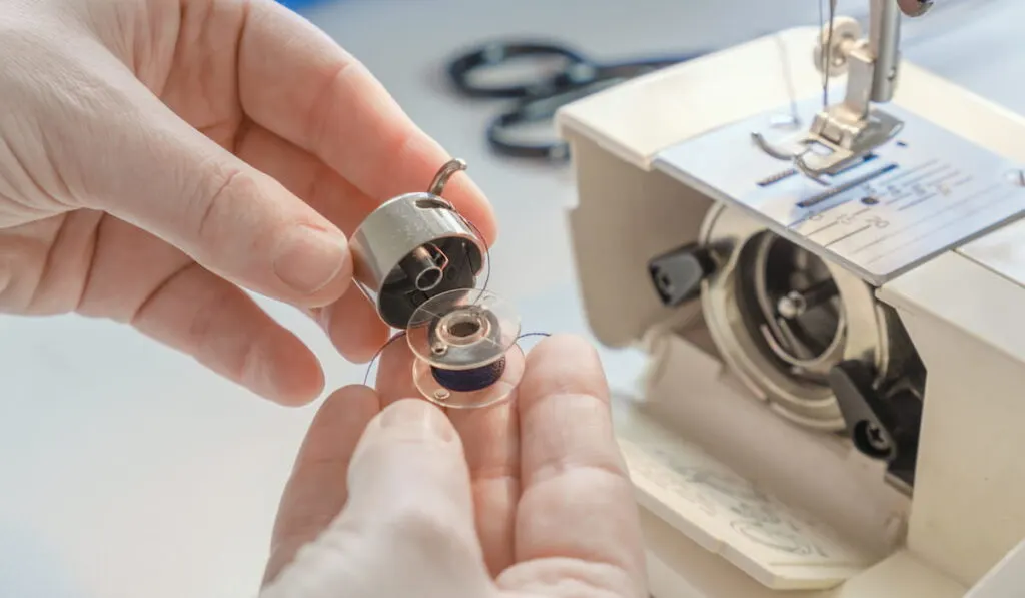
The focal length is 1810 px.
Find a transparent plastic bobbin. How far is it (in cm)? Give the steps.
Position in the image: (466, 348)
Endpoints: (441, 293), (492, 404)
Apparent size = √((492 - 441)² + (404 - 293)²) = 122 px
Actual size ≈ 2.3 cm
Distance = focal length × actual size / apparent size = 1810 × 2.3 / 122 = 34.1 cm
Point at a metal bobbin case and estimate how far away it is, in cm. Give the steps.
Position in the image: (415, 250)
Endpoints: (374, 304), (464, 162)
Apparent size = √((464 - 374)² + (304 - 162)²) = 168 px
Actual size ≈ 3.1 cm
Distance = focal length × actual size / apparent size = 1810 × 3.1 / 168 = 33.4 cm
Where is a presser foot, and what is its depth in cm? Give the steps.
Position in the image: (833, 141)
Endpoints: (766, 154), (903, 124)
Apparent size = √((903 - 766)² + (154 - 124)²) = 140 px
Actual size ≈ 2.9 cm
Distance = focal length × actual size / apparent size = 1810 × 2.9 / 140 = 37.5 cm
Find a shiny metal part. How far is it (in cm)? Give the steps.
Position in the image: (791, 319)
Endpoints: (702, 226), (877, 381)
Apparent size = √((877 - 702)² + (381 - 226)²) = 234 px
Actual size ≈ 5.1 cm
Distance = focal length × actual size / apparent size = 1810 × 5.1 / 234 = 39.4 cm
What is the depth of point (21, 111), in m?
0.330
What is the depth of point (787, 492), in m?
0.402
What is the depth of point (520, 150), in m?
0.519
